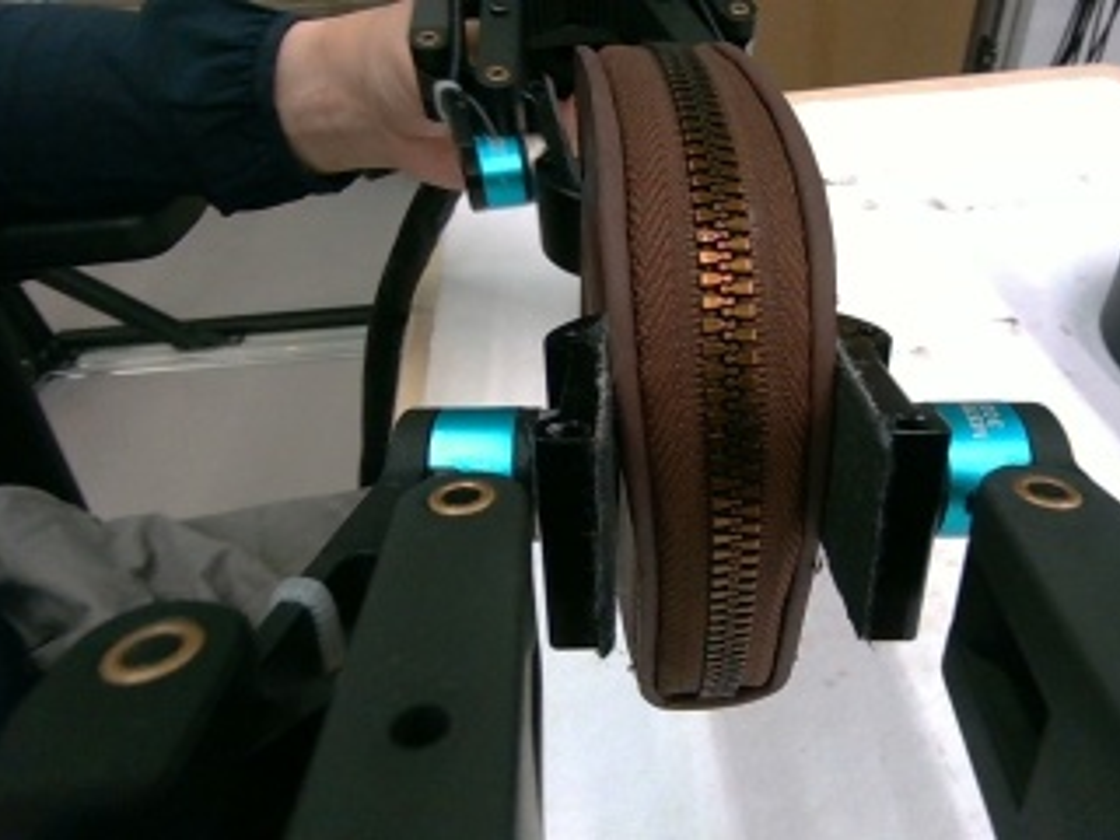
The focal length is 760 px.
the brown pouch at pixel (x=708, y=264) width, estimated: 2.8 cm
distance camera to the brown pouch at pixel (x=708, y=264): 9.3 cm
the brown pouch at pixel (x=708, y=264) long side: 10.0 cm
